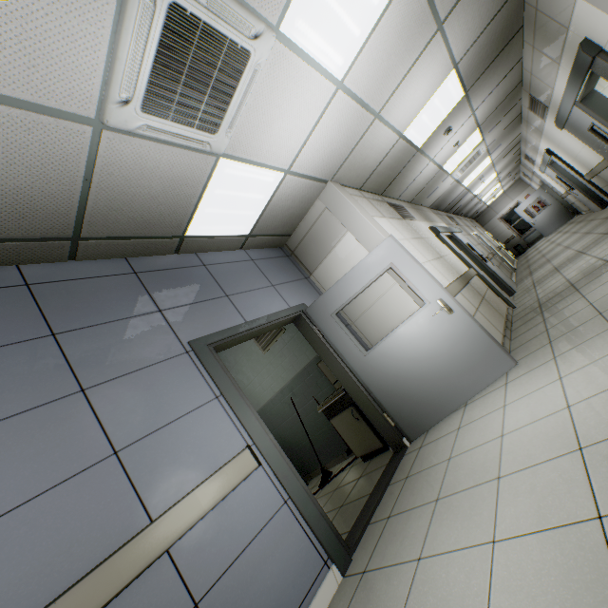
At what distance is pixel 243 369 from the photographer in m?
6.16

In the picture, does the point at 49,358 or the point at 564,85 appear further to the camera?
the point at 564,85

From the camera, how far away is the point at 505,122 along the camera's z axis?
7.41 metres

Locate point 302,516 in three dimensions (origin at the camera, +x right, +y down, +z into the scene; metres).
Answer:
(-0.01, 1.63, 2.34)

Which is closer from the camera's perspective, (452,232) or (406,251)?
(406,251)

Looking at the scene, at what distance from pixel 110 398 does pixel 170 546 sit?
1.01 m

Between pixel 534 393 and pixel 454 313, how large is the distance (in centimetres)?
117

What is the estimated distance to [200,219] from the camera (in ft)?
10.7

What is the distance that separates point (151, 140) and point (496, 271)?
27.7ft

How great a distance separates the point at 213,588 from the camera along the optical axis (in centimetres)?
179

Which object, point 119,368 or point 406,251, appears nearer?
point 119,368

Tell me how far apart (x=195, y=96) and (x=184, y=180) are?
741mm

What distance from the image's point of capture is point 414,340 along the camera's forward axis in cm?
360

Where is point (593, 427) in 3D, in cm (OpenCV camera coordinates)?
(167, 71, 175)

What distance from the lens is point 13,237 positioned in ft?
7.15

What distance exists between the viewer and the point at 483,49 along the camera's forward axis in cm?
421

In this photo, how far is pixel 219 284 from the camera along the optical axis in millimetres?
3549

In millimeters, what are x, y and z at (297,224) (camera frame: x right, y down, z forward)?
(-96, -1238, 4746)

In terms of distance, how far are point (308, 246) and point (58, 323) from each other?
3324 mm

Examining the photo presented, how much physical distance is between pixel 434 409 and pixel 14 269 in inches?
164

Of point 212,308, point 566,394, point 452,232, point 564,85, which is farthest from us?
point 452,232

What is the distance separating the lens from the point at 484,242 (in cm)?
1220

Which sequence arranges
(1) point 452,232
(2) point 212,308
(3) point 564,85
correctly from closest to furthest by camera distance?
(2) point 212,308 < (3) point 564,85 < (1) point 452,232
